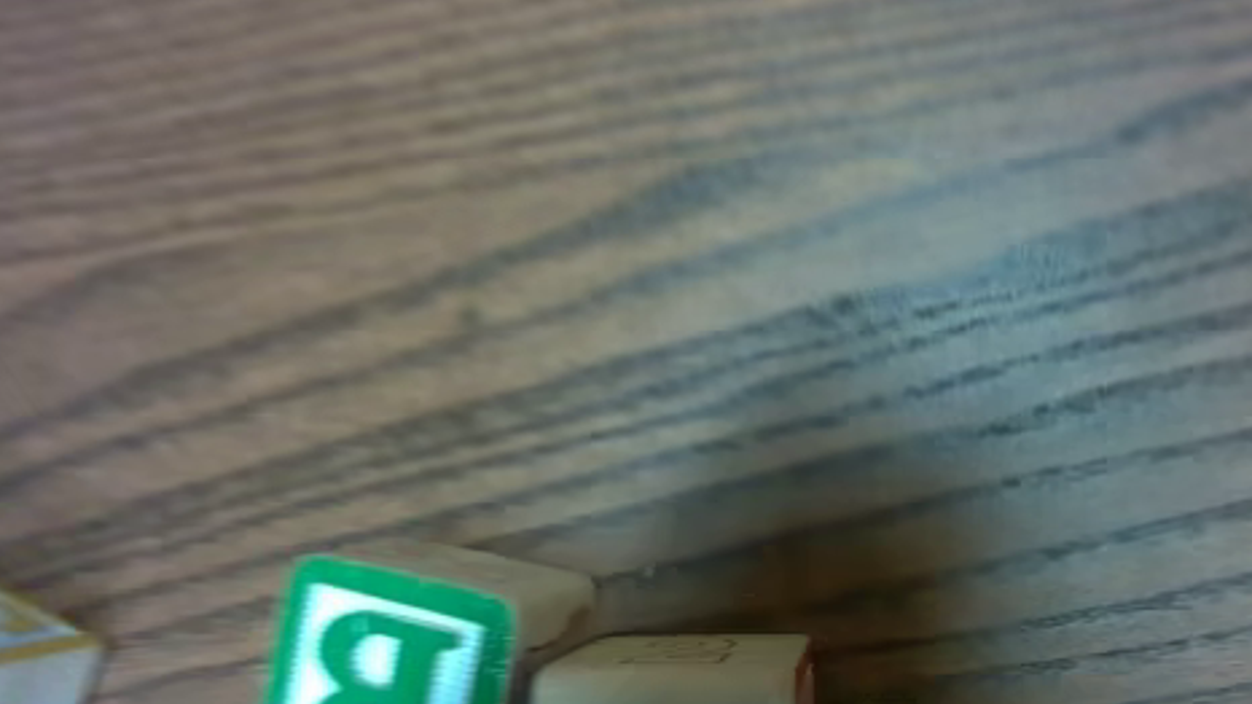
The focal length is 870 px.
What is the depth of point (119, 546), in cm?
14.2
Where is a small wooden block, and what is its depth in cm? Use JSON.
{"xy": [420, 622], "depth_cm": 10.2}
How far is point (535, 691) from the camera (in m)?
0.10
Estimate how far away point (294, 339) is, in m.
0.14
